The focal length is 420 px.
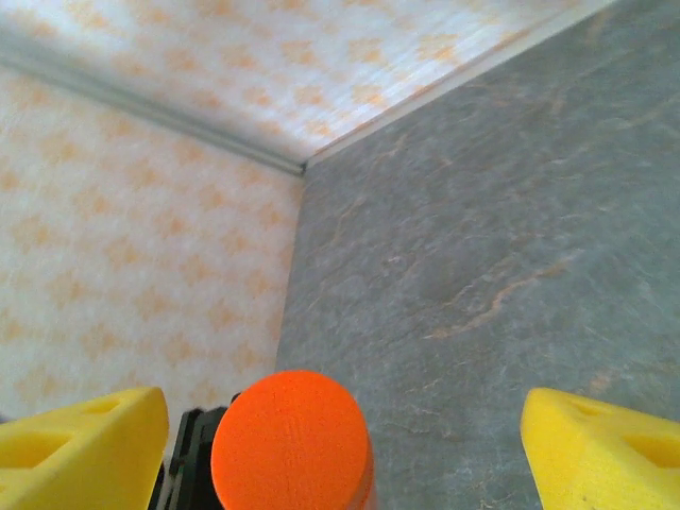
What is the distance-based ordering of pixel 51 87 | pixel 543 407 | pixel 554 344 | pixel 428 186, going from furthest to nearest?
pixel 51 87 > pixel 428 186 > pixel 554 344 > pixel 543 407

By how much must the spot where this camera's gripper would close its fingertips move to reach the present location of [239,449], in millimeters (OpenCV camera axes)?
(-33, 27, 36)

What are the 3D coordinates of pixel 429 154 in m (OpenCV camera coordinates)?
(0.112, -0.127, 0.542)

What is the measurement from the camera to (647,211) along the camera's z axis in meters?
0.317

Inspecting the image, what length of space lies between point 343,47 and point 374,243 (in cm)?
26.7

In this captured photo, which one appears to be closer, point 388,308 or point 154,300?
point 388,308

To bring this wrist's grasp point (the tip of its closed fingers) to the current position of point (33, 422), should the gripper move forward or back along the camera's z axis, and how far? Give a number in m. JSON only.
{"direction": "back", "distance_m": 0.021}

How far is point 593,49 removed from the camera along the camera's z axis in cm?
38.7

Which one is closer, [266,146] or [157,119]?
[157,119]

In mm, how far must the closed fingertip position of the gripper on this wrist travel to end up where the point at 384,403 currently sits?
435

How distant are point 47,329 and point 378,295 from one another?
50.2cm

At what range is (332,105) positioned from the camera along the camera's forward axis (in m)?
0.680

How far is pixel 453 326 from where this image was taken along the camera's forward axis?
1.456ft

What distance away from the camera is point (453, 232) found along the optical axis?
18.74 inches

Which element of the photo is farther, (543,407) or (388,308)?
(388,308)

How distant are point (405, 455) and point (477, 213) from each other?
0.277 metres

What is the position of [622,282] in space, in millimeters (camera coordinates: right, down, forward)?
(216, 24, 320)

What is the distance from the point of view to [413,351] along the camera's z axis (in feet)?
1.576

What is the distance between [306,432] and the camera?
5.16 inches

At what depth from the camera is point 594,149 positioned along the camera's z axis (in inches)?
14.30

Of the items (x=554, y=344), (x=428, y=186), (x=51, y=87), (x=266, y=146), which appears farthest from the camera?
(x=266, y=146)

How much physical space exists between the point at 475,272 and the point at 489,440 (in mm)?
162

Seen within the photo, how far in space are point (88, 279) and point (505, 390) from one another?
629 millimetres

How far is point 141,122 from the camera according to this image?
73.3 cm

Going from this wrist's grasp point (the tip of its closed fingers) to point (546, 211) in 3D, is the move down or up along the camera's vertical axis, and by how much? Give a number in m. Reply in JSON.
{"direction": "up", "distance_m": 0.072}

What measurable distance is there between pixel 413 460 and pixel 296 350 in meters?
0.304

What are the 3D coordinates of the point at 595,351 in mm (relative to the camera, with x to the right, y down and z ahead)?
(197, 78, 324)
